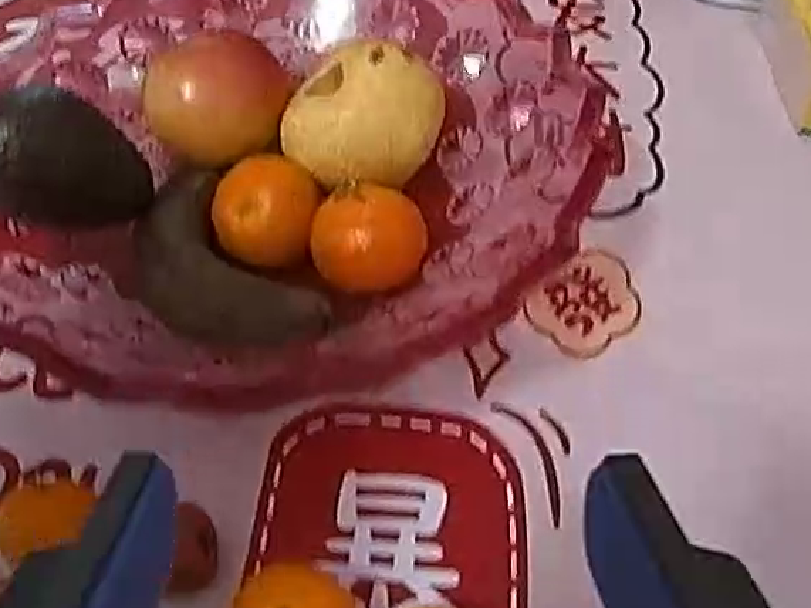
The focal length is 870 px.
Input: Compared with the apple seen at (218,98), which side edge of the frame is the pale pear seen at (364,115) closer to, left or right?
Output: right
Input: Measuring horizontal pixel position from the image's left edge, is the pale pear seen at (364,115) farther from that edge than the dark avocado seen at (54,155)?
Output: yes
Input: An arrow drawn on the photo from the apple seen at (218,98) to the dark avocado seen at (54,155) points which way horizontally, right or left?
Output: left
